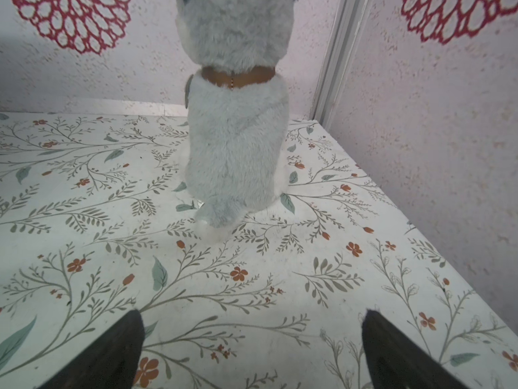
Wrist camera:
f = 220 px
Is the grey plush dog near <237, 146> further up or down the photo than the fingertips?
Up
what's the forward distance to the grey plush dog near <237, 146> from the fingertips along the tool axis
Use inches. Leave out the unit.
5.7
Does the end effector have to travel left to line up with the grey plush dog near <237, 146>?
Yes
